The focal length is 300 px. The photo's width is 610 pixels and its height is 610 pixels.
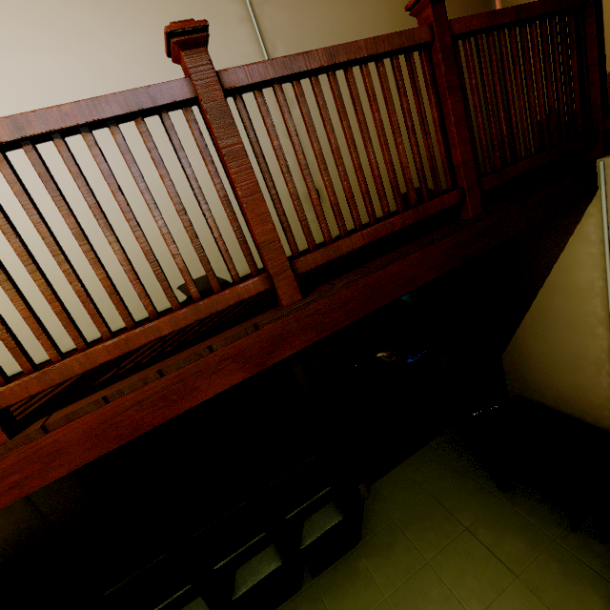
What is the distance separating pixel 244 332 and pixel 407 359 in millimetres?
4256

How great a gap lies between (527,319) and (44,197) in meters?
4.12

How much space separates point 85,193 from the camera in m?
1.04

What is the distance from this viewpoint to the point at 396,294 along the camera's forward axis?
1.55 meters

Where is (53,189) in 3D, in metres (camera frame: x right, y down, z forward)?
(-0.83, -0.38, 1.01)

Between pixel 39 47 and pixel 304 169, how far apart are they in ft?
7.19

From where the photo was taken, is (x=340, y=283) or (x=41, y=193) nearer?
(x=340, y=283)

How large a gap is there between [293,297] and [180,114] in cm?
199

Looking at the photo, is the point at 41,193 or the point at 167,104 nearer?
the point at 167,104

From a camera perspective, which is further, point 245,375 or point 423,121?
point 423,121

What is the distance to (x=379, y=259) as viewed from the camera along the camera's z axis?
1.55 meters

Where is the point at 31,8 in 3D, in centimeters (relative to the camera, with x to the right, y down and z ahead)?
(-177, -192, 197)

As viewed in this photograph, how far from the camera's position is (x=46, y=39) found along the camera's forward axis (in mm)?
2020

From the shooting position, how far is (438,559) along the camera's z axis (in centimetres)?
286

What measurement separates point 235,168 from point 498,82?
1.52 metres

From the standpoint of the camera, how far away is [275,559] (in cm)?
292

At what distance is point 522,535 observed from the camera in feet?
9.19

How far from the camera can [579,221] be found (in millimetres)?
2207

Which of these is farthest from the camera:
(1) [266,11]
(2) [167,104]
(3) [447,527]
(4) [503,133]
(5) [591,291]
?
(3) [447,527]

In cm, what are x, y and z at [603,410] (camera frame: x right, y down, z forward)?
(259, 91, 264)

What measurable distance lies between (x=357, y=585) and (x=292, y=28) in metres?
5.05

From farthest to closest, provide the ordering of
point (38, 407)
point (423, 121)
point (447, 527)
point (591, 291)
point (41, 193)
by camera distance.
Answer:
1. point (447, 527)
2. point (591, 291)
3. point (41, 193)
4. point (423, 121)
5. point (38, 407)

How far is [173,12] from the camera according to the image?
226 centimetres
